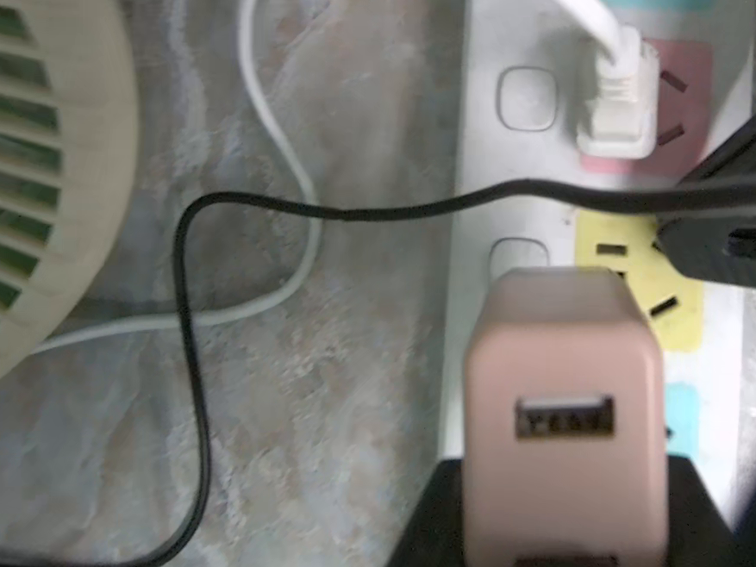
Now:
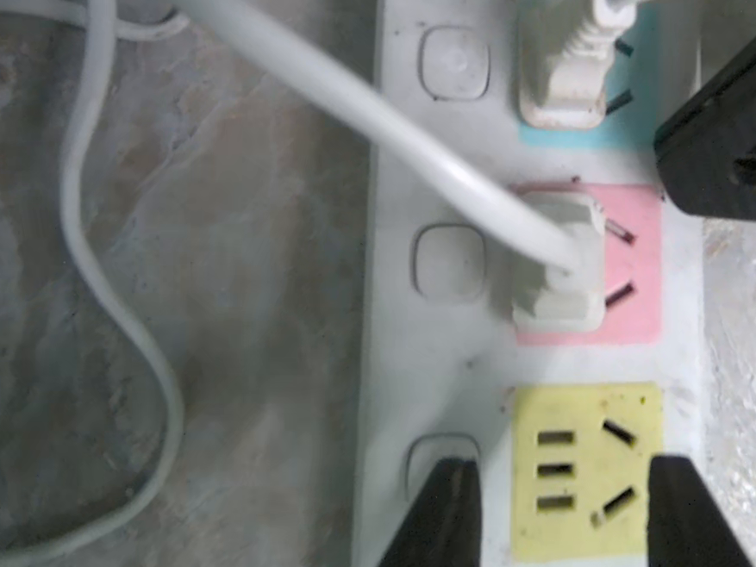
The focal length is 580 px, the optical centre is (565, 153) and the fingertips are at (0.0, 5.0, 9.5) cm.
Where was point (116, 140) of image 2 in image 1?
[272, 10]
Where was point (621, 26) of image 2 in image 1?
out of view
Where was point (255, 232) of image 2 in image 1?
[375, 86]
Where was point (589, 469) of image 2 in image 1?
[639, 278]
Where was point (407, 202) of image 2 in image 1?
[493, 47]
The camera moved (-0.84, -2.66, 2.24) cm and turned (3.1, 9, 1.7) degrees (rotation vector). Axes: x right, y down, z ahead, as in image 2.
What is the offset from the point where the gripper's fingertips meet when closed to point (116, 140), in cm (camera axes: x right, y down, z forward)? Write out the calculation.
Match in image 1: (272, 10)
Lens distortion: small, but non-square pixels can throw off triangulation
Depth by eye ≈ 14.5 cm
Right of the camera = (x − centre x) × depth / focal length = (116 − 565) × 14.5 / 580 = -11.2 cm
Down from the camera = (y − centre y) × depth / focal length = (140 − 153) × 14.5 / 580 = -0.3 cm
From the fingertips = (right, down, depth) − fingertips = (-11.2, -0.3, 14.5) − (0.0, 5.0, 9.5) = (-11.2, -5.3, 5.0) cm
If I closed now, would that point be between the fingertips? no
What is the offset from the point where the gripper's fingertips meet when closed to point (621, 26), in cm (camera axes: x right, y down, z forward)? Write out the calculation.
Match in image 1: out of view, so can't triangulate
Depth by eye ≈ 10.9 cm
Right of the camera ≈ 1.1 cm
Down from the camera ≈ -2.2 cm
From the fingertips = (right, down, depth) − fingertips = (1.1, -2.2, 10.9) − (0.0, 5.0, 9.5) = (1.1, -7.2, 1.4) cm
If I closed now, would that point be between the fingertips? no
